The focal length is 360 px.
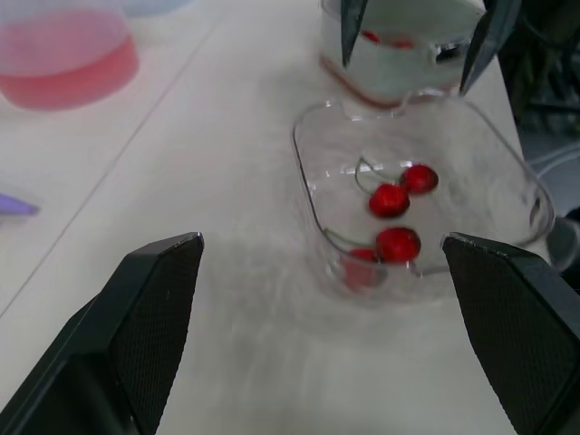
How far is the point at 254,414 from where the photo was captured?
0.209 m

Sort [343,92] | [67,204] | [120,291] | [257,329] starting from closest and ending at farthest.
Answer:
[120,291]
[257,329]
[67,204]
[343,92]

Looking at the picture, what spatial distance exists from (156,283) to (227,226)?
225 millimetres

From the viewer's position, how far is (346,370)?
225mm

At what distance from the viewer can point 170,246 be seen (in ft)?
0.272

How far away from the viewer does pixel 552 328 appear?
0.060m

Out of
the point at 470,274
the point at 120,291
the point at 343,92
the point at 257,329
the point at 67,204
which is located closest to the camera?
the point at 120,291

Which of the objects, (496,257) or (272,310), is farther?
(272,310)

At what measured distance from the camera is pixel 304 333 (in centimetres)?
23.9

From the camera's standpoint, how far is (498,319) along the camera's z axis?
0.075m

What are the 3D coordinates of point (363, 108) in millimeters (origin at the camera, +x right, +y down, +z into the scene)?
(78, -120, 385)

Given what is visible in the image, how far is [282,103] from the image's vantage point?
0.396 metres

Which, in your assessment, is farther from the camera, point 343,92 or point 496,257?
point 343,92

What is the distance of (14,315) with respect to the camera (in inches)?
9.68

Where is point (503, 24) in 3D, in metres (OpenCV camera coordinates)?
(0.118, -0.108, 0.195)

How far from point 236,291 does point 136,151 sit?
7.49 inches

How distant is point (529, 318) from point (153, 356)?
0.233 ft

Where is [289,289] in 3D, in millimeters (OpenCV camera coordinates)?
(-1, 51, 258)

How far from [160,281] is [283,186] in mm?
251

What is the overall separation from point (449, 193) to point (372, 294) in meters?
0.126

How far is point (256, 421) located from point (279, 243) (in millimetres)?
125

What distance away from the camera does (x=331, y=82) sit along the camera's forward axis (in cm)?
42.0

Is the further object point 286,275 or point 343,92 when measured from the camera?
point 343,92
